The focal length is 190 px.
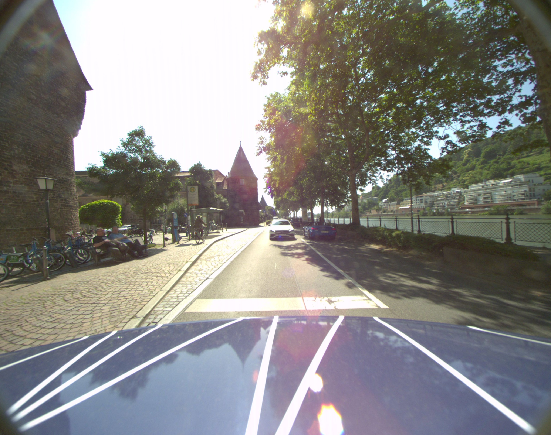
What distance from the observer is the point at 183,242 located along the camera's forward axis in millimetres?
14107

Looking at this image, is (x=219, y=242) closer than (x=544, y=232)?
No

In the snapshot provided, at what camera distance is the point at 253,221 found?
4631 centimetres

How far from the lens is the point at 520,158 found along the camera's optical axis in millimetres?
7676

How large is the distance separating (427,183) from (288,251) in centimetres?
1349

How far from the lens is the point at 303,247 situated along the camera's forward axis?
35.2 feet

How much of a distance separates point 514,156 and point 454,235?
4362 mm

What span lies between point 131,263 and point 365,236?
39.6ft

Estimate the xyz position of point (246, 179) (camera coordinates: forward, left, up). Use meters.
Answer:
(45.52, 7.17, 9.40)

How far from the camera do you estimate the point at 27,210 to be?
1243 centimetres

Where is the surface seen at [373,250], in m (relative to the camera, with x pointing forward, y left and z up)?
(10.10, -5.07, -1.60)

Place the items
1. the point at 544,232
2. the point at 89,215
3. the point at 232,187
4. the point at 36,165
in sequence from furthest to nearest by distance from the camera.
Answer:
1. the point at 232,187
2. the point at 89,215
3. the point at 36,165
4. the point at 544,232

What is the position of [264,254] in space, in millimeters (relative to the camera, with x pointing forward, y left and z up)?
(8776, 539, -1605)

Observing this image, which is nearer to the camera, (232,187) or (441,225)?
(441,225)

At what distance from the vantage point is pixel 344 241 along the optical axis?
13.9 m

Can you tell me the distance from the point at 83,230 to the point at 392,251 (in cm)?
2311

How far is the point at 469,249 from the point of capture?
5.51 m

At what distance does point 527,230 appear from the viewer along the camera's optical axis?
7406 mm

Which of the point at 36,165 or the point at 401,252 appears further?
the point at 36,165

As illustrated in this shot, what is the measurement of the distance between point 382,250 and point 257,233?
1318 centimetres

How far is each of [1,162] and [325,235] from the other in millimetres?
19585

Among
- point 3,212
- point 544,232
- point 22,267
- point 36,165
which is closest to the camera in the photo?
point 22,267

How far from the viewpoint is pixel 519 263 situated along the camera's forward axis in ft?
14.5
